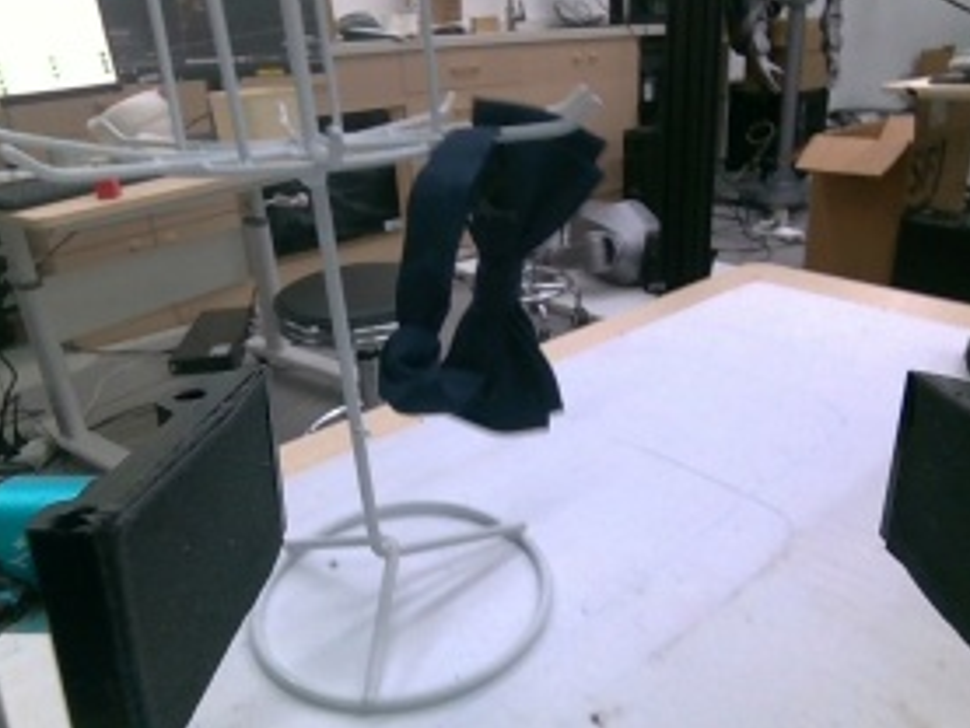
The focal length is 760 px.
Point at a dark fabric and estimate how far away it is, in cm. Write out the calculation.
Pixel: (506, 190)
Opposite edges: (466, 417), (520, 107)
Apparent size = √((520 - 466)² + (417 - 107)²) = 315 px
Physical size ≈ 10.7 cm
Depth = focal length × physical size / apparent size = 760 × 10.7 / 315 = 25.8 cm
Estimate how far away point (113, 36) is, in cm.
156.7
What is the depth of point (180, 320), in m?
2.51
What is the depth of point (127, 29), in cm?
160.5
